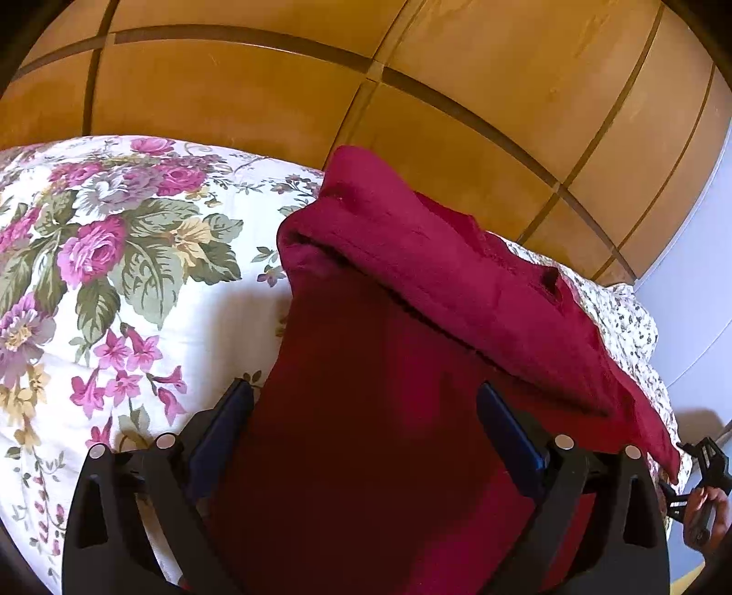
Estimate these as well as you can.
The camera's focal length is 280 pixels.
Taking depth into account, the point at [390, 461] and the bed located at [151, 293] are 13 centimetres apart.
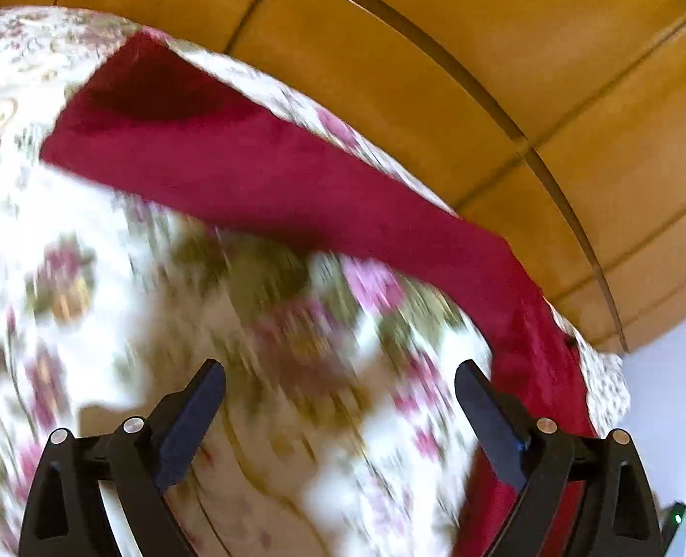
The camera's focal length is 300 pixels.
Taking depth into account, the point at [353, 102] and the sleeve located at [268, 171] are 22 centimetres apart.
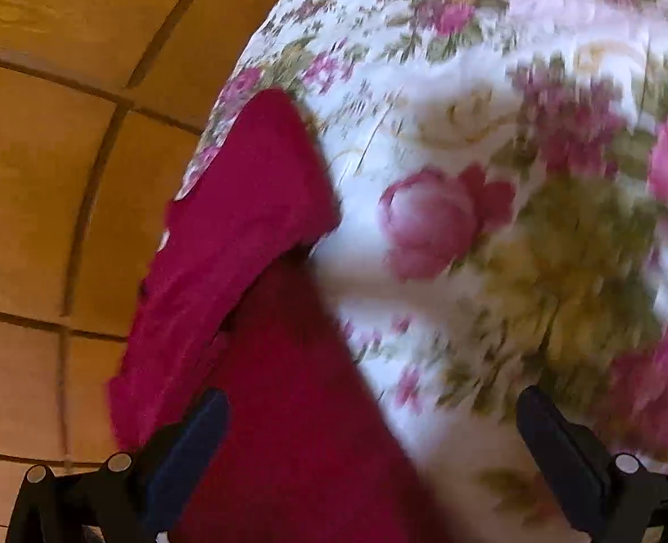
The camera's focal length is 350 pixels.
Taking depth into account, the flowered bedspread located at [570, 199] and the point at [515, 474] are 11 centimetres apart.
